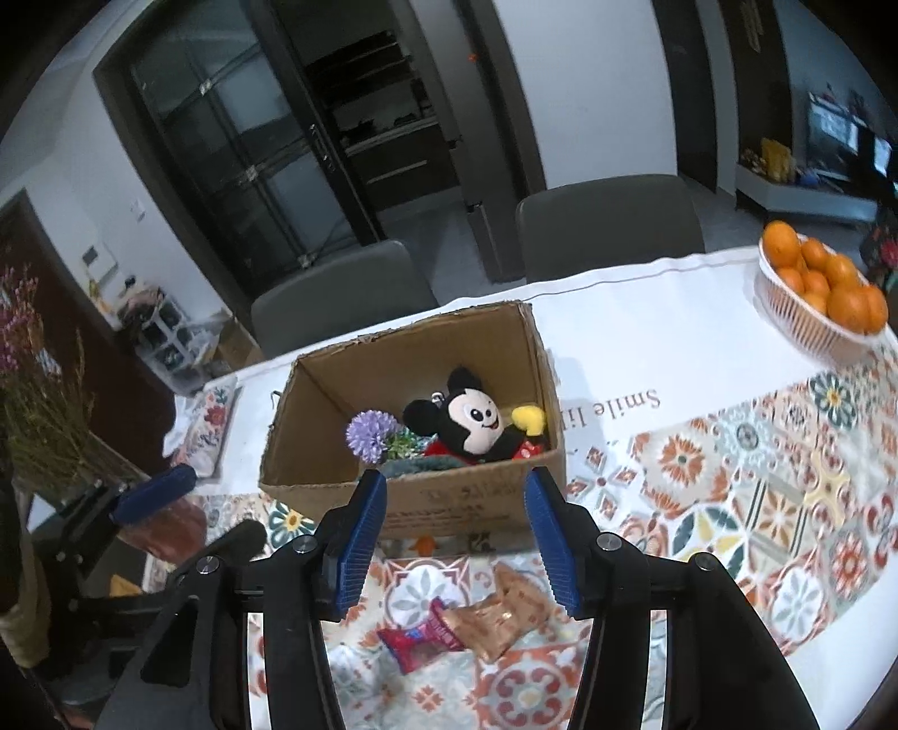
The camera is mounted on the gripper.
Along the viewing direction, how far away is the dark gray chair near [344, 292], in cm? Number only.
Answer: 58.8
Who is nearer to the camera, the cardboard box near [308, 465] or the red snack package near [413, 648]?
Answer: red snack package
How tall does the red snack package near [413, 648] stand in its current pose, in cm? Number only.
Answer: 3.4
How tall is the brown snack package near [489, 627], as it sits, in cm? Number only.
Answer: 3.8
